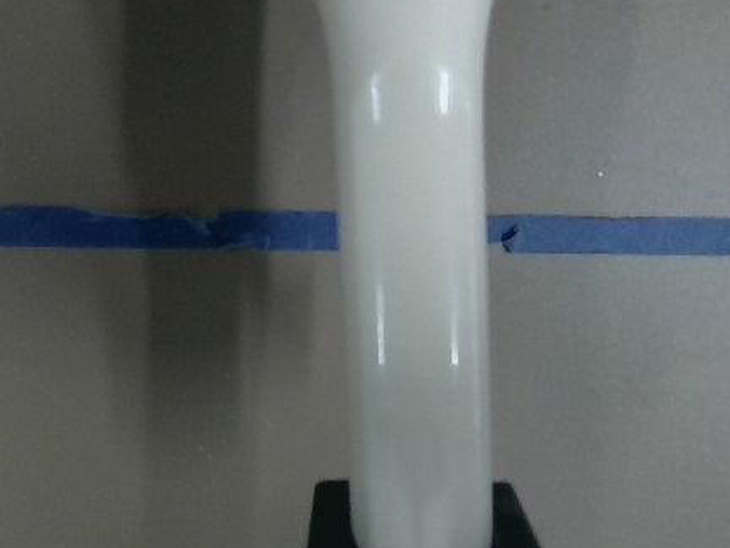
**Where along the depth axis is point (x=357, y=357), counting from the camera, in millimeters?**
It's 126 millimeters away.

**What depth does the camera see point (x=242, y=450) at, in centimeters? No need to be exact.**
I'd say 20 centimeters.

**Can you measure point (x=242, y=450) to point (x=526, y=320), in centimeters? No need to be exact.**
Roughly 8 centimeters in a straight line.

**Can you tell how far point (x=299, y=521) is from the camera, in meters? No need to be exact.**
0.21 meters, roughly.

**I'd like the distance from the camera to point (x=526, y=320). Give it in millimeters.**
196 millimeters from the camera.

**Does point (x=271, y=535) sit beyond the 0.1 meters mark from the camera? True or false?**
True

